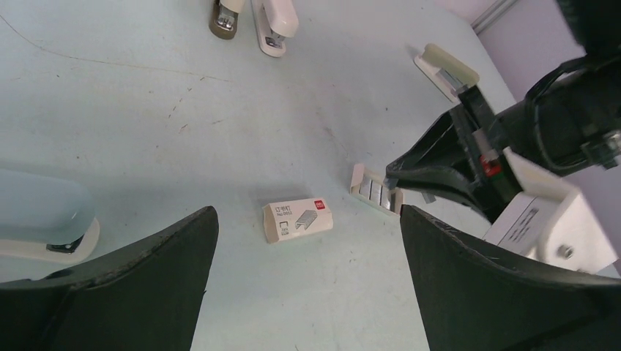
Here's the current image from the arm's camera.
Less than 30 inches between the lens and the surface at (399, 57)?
yes

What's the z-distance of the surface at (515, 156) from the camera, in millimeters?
I'd estimate 171 millimeters.

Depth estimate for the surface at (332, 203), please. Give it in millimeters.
That's 300 millimeters.

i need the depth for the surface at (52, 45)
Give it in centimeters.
Around 22.9 centimeters.

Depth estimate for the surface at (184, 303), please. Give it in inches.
Depth: 4.3 inches.

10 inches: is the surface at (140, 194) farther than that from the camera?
no

